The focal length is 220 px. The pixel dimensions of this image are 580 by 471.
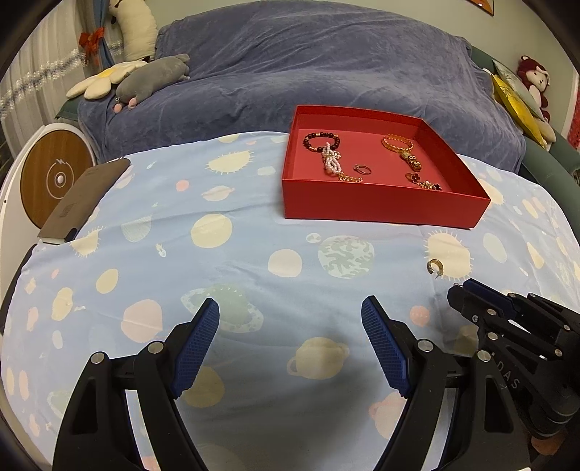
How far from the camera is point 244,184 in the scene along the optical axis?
0.879ft

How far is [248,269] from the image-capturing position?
0.633 feet

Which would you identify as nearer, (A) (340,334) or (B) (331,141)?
(A) (340,334)

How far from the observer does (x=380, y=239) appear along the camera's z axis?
8.25 inches

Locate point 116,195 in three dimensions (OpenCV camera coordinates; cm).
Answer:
(-27.9, -7.7, 27.3)

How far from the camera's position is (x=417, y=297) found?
0.171m

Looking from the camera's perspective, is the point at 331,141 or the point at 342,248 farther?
the point at 331,141

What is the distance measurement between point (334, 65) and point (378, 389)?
1.159m

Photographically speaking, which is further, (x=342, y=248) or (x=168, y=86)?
(x=168, y=86)

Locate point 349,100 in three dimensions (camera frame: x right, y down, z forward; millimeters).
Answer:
(197, -490, 638)

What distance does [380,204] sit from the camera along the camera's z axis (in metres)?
0.205

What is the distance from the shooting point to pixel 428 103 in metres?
0.627

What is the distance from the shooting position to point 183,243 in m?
0.212

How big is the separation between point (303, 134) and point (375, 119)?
13.6 centimetres

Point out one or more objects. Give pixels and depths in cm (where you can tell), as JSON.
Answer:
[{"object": "blue-covered sofa", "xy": [308, 73], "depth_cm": 72.8}, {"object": "dark phone", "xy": [82, 201]}, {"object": "red box", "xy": [377, 208], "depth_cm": 21.0}]

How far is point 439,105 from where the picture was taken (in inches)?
24.41

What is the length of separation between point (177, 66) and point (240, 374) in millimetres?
1300

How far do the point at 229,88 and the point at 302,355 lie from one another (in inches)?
34.33
